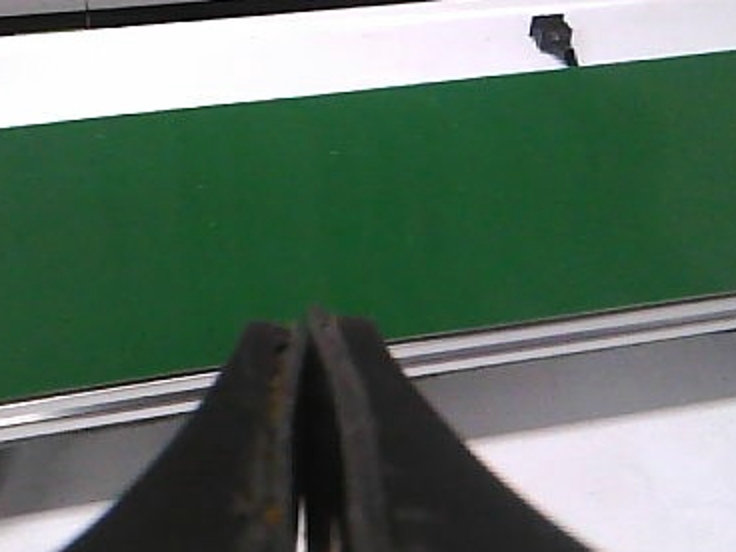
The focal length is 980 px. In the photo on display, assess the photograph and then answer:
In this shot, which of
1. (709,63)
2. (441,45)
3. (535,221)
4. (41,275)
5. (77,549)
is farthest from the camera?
(441,45)

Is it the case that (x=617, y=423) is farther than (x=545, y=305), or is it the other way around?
(x=617, y=423)

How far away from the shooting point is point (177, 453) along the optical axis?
8.7 centimetres

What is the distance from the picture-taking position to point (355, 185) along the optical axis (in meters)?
0.421

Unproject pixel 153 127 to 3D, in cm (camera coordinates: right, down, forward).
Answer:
(-9.8, -6.7, 43.7)

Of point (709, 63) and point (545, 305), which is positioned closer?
point (545, 305)

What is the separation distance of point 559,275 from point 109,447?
19.5 cm

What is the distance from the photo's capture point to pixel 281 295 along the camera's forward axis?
37.8 cm

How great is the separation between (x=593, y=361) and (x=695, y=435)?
50 millimetres

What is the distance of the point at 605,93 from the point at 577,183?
0.229 feet

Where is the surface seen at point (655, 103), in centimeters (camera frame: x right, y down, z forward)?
(13.6, -8.3, 47.2)

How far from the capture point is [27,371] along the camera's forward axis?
13.64 inches

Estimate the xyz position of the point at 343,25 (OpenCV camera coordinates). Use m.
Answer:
(-0.016, -0.163, 0.626)

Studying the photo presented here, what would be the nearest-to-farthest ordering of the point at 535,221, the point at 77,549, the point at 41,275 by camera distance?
the point at 77,549 → the point at 41,275 → the point at 535,221

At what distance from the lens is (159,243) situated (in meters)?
0.391

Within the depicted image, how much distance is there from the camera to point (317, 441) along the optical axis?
0.115 m

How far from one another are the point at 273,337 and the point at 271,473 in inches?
1.23

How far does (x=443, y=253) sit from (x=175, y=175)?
12.0 centimetres

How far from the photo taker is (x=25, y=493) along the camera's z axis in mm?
391

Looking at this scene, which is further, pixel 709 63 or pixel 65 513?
pixel 709 63

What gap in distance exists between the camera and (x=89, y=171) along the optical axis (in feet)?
1.361

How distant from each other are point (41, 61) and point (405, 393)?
21.10 inches

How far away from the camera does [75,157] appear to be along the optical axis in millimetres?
421
